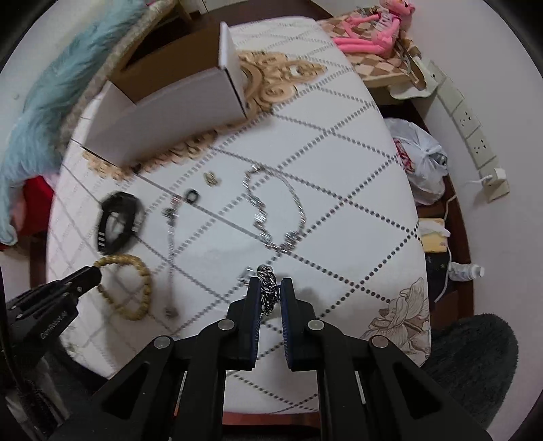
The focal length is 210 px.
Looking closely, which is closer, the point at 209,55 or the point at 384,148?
the point at 384,148

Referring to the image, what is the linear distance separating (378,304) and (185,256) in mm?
164

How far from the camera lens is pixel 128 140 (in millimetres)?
170

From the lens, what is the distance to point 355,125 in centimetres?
16.8

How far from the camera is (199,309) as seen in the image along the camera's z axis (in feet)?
0.526

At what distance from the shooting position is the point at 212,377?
48 millimetres

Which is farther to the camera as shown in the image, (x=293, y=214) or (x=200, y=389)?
(x=293, y=214)

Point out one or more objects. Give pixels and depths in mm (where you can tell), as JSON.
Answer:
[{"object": "pink toy", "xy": [370, 37]}, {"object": "plastic bag", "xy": [421, 159], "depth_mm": 403}, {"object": "thin silver necklace", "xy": [171, 244]}, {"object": "silver link bracelet", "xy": [275, 210]}, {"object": "thick silver chain bracelet", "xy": [268, 288]}, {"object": "black ring", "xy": [192, 196]}]

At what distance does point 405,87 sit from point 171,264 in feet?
2.375

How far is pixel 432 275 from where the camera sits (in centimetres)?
47.1

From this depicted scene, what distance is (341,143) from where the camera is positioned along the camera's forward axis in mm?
167

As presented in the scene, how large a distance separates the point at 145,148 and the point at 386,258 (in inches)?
10.26

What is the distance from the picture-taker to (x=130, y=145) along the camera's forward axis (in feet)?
0.584

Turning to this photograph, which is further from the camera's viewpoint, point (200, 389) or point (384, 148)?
point (384, 148)

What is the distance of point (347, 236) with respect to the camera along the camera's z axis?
152 millimetres

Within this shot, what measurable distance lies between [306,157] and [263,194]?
0.049m

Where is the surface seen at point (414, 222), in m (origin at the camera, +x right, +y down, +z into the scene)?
(0.120, -0.007, 0.144)

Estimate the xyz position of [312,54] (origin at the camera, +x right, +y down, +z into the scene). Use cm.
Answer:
(5.5, -23.1, 19.8)
